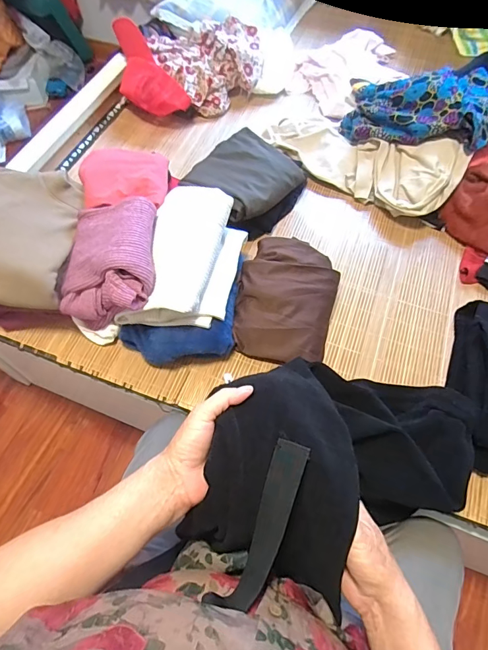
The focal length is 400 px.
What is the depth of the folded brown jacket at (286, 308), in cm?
76.8
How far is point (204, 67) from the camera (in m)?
1.055
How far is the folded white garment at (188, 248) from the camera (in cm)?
73.1
